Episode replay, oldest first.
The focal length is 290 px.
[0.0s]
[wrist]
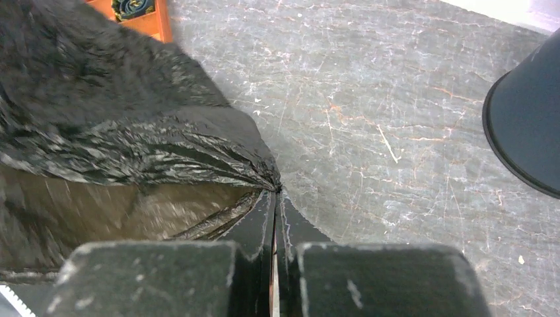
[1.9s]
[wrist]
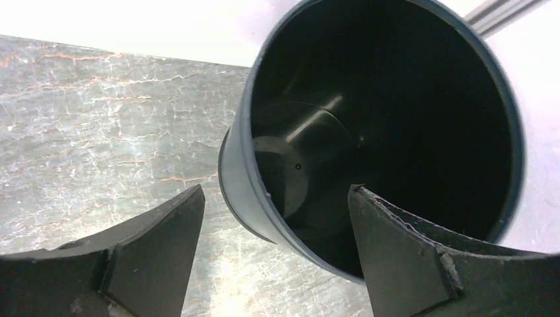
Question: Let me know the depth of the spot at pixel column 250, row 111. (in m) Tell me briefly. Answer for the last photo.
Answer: It's 0.169 m away.

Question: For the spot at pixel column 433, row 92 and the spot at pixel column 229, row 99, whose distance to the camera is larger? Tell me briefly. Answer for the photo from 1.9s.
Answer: The spot at pixel column 229, row 99 is deeper.

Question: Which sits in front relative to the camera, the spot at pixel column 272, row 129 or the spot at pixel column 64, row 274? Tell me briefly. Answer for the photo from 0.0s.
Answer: The spot at pixel column 64, row 274 is nearer.

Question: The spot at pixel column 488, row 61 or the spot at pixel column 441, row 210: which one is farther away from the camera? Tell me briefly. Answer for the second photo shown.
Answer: Farther: the spot at pixel column 441, row 210

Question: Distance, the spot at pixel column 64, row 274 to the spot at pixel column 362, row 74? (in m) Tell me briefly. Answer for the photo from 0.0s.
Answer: approx 0.520 m

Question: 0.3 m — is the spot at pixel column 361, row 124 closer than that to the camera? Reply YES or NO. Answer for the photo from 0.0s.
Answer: NO

